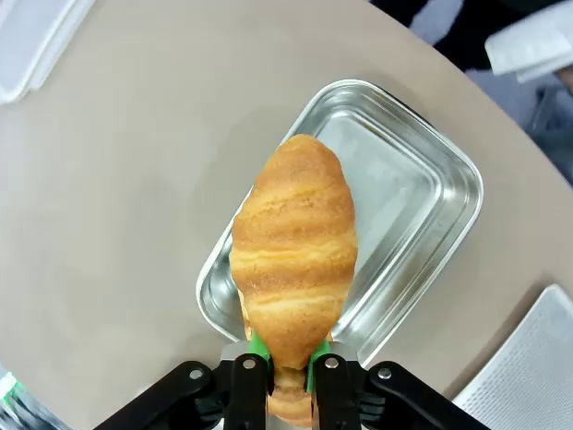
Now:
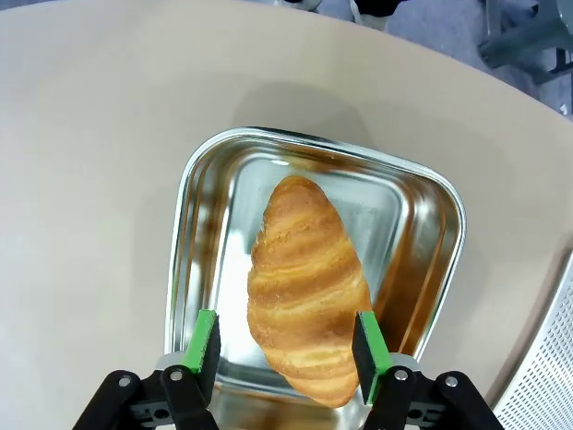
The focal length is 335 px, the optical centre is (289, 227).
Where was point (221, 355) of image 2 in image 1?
hidden
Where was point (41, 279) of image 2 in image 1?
[112, 142]
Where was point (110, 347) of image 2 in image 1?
[145, 224]
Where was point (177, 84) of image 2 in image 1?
[310, 42]
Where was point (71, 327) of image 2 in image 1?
[116, 194]
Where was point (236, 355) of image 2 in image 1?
hidden
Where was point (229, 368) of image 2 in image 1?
hidden
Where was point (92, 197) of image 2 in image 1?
[202, 93]
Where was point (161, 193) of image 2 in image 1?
[263, 111]
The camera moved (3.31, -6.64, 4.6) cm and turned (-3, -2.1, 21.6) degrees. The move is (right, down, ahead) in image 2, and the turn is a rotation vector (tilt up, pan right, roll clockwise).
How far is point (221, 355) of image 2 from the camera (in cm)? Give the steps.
Same point in image 1: hidden, so can't triangulate
Depth by eye: about 21.7 cm
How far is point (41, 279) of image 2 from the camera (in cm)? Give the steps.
Same point in image 1: (112, 142)
Lens distortion: too large to triangulate
Depth by eye: about 20.9 cm
